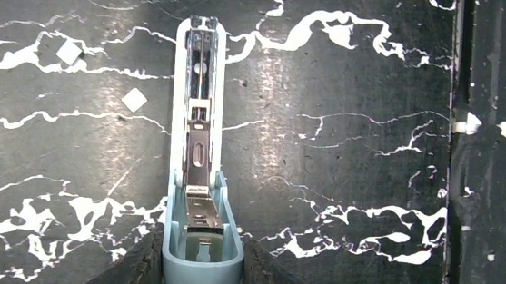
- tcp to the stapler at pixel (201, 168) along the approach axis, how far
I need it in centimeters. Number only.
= 3
